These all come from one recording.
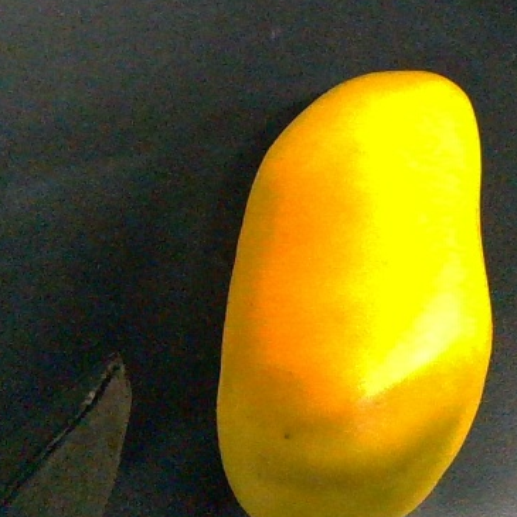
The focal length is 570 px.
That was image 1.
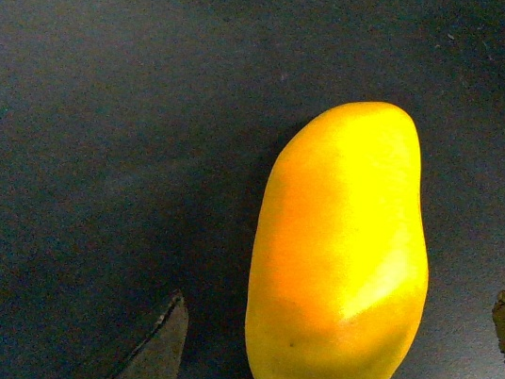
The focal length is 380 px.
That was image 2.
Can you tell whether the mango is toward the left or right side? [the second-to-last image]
right

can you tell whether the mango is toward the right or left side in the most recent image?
right

